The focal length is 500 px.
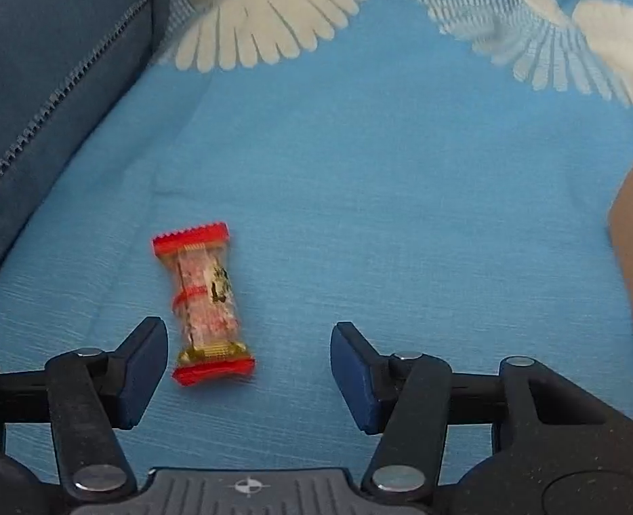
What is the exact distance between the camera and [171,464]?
0.149 meters

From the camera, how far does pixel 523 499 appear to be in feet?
0.180

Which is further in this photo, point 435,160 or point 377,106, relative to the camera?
point 377,106

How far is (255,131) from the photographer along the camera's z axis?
0.254 metres

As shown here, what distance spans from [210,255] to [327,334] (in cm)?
5.5

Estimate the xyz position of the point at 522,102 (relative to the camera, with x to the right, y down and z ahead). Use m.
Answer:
(0.122, -0.087, 0.269)

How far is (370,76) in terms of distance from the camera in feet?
0.932

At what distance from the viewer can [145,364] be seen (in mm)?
106

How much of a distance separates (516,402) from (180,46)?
305 millimetres

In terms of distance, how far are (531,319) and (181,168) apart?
0.173 m

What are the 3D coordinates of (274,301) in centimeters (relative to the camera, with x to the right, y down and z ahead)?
(-1.6, 1.7, 18.9)

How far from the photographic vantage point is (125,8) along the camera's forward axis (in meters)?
0.306

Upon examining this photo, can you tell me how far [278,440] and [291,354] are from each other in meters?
0.032

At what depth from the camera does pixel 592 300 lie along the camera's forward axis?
0.184 meters

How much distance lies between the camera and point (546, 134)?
250mm

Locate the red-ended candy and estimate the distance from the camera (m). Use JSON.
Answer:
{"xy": [205, 303], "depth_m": 0.175}

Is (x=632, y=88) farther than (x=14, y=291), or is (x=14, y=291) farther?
(x=632, y=88)
